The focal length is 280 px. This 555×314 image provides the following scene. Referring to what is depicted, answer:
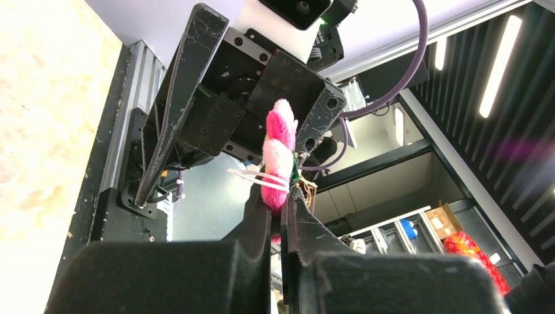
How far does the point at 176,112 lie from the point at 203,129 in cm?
5.1

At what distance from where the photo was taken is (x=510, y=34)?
2332 mm

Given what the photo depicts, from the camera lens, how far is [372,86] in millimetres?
933

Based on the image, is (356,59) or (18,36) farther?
(356,59)

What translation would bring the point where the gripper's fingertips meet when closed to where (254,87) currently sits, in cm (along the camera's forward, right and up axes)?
(5.5, -2.0, 7.0)

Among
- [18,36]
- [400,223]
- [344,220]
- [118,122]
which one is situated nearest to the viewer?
[18,36]

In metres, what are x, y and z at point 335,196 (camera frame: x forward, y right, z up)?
(4.261, 0.802, -0.595)

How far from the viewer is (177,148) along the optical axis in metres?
0.419

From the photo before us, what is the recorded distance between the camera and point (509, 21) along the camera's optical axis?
7.478ft

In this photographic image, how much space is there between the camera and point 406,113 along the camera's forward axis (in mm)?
4489

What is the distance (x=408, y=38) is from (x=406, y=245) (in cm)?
319.7

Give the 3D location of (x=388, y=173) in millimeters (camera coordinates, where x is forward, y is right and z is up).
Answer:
(4150, 1563, -244)

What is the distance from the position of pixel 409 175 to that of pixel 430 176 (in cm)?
33.9

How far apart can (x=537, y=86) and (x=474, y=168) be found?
5.308 feet

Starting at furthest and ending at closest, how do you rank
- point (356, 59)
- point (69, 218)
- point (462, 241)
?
point (462, 241), point (356, 59), point (69, 218)

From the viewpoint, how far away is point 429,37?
73.5 cm

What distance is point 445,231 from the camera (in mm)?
3302

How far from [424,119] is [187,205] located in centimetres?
445.9

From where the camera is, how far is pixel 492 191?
3.557m

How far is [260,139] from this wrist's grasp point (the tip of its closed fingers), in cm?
9.8

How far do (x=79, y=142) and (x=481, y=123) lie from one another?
12.834ft

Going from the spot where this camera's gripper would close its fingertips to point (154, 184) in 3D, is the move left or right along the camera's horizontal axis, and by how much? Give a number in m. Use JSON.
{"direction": "left", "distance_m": 0.073}

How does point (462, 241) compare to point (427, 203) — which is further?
point (427, 203)

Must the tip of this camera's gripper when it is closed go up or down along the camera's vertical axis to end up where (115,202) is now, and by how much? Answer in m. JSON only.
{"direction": "down", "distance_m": 0.042}

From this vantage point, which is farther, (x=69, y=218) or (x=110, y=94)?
(x=110, y=94)

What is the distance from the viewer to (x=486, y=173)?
3543mm

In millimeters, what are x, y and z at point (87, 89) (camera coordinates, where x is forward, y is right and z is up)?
(408, -284, 98)
